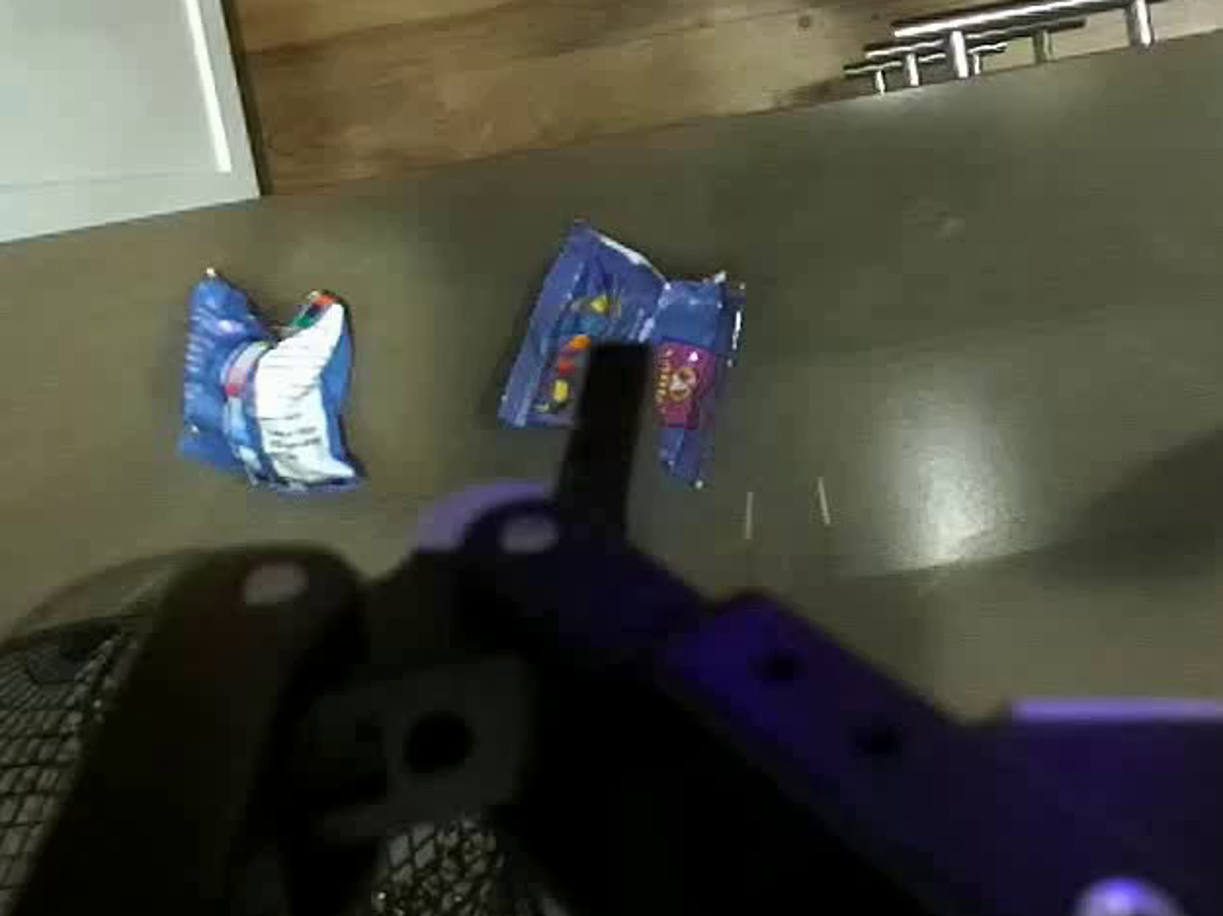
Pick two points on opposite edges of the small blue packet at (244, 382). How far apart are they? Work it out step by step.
Real span ≈ 5.1 cm
Endpoints: (185, 377), (346, 391)
Span in pixels = √((346 - 185)² + (391 - 377)²) = 162 px
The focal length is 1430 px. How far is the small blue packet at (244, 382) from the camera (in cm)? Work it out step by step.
Distance = focal length · real span / span in pixels = 1430 · 5.1 / 162 = 45.0 cm
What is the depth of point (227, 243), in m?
0.47
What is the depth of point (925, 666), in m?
0.48
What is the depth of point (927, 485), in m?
0.47
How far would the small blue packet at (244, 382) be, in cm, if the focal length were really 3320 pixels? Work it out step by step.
Distance = focal length · real span / span in pixels = 3320 · 5.1 / 162 = 104.5 cm
